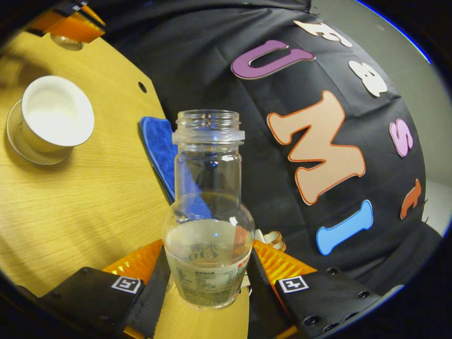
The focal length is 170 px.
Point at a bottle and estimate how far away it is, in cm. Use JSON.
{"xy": [209, 226], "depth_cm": 9.1}
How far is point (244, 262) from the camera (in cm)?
9.6
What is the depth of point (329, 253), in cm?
48.7
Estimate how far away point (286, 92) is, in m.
0.552
